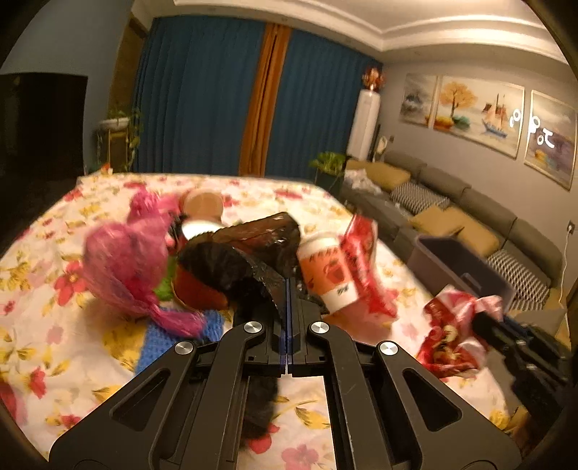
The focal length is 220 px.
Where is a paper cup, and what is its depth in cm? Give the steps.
Location: (328, 278)
Edges: (312, 237), (339, 309)
Span in pixels = √((339 - 312)² + (309 - 237)²) = 77 px
True span ≈ 8.0 cm
Distance from the camera = focal length · true span / span in pixels = 220 · 8.0 / 77 = 22.9 cm
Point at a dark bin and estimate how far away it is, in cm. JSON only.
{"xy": [440, 261], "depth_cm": 29.1}
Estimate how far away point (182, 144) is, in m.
2.587
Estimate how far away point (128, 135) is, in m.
1.503
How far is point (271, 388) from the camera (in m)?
0.153
